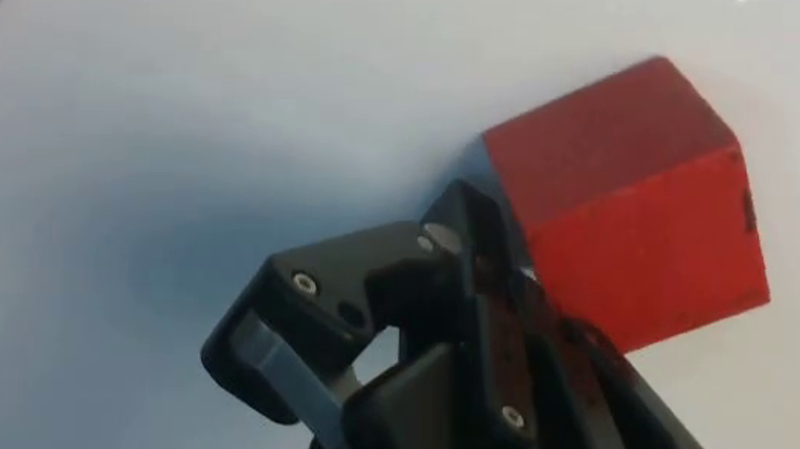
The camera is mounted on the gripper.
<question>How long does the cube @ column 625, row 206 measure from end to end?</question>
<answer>6.7 cm</answer>
